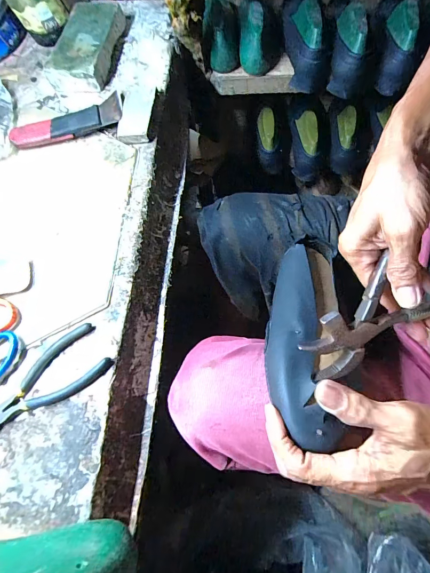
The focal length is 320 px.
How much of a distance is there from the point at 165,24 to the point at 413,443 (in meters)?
0.734

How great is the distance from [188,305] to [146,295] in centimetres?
47.3

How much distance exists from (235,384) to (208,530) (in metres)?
0.592

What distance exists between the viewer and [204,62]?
0.599m

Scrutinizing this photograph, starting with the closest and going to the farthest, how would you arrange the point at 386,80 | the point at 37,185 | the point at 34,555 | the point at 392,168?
the point at 392,168, the point at 34,555, the point at 37,185, the point at 386,80

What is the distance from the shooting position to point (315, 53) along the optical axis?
527 millimetres

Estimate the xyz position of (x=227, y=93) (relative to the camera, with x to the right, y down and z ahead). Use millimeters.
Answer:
(30, -435, 660)

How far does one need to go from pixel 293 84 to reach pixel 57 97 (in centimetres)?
45.4

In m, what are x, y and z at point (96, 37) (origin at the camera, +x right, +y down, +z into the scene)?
(-0.203, -0.434, 0.520)

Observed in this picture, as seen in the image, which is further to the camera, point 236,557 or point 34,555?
point 236,557

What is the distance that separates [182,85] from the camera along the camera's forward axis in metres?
0.633

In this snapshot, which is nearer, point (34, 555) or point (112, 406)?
point (34, 555)

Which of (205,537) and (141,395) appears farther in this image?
(205,537)

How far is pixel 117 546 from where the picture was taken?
307 mm

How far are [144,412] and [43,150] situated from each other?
16.59 inches

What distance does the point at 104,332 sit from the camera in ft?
1.345

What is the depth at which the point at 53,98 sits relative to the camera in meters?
0.547

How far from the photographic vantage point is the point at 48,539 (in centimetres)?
31.9

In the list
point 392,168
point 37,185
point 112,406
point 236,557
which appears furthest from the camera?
point 236,557

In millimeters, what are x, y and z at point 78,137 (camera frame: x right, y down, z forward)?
(-213, -241, 501)

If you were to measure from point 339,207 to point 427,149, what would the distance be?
0.622 feet

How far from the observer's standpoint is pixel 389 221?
239mm

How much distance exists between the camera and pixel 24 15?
0.527 m
